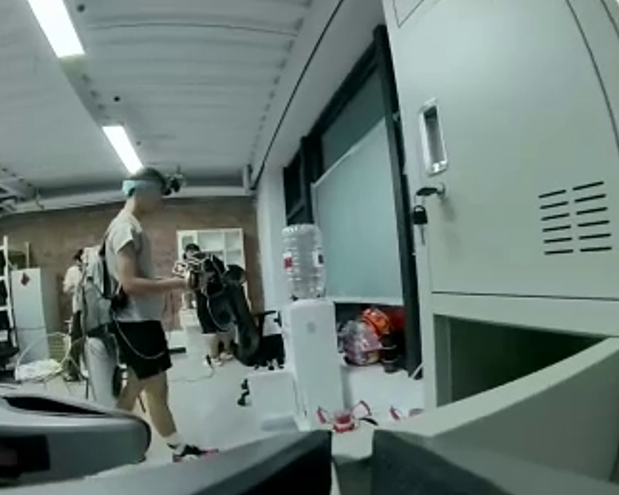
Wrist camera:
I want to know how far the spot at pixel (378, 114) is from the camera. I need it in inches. 78.3
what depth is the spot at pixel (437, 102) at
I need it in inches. 14.3
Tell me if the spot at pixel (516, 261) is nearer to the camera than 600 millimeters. Yes
